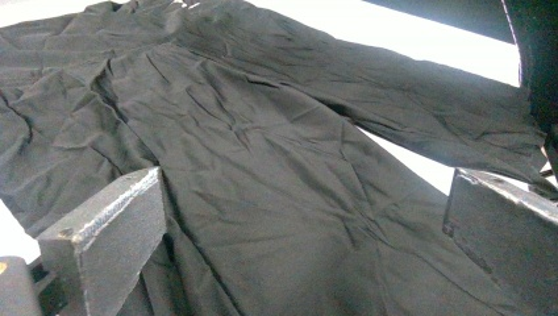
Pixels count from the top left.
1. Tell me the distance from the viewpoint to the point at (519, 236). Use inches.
About 2.5 in.
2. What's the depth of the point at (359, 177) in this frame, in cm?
About 19.5 cm.
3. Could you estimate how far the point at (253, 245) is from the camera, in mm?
About 151 mm.
